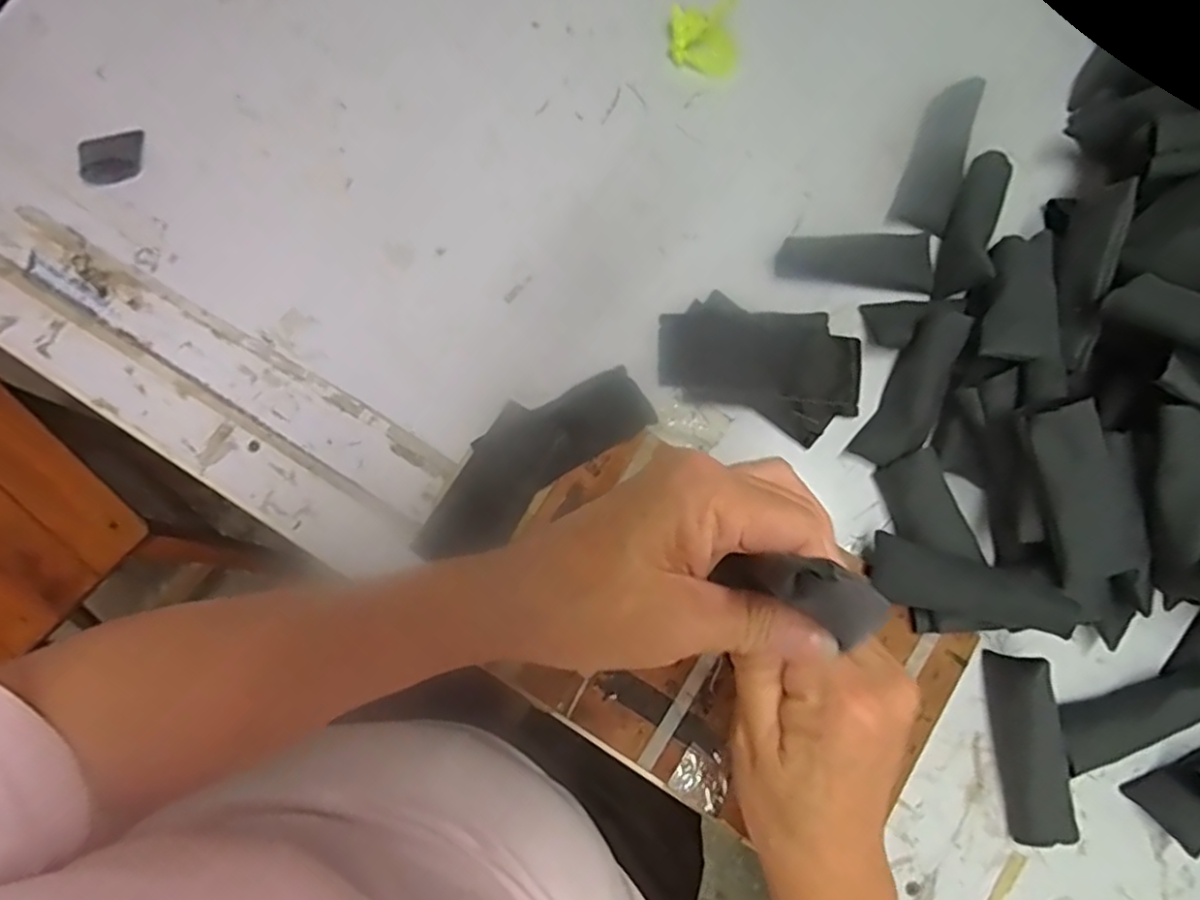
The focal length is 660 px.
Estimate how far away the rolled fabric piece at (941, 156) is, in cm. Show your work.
Opposite edges: (969, 78), (914, 228)
Actual span ≈ 11.1 cm
Span in the image = √((969 - 914)² + (228 - 78)²) = 160 px
Distance = focal length × actual span / span in the image = 660 × 11.1 / 160 = 45.8 cm
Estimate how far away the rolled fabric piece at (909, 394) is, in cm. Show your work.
Opposite edges: (960, 311), (874, 465)
Actual span ≈ 11.2 cm
Span in the image = √((960 - 874)² + (465 - 311)²) = 176 px
Distance = focal length × actual span / span in the image = 660 × 11.2 / 176 = 42.0 cm
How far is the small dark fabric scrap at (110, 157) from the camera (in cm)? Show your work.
Opposite edges: (78, 157), (142, 157)
Actual span ≈ 4.6 cm
Span in the image = 142 - 78 = 64 px
Distance = focal length × actual span / span in the image = 660 × 4.6 / 64 = 47.4 cm
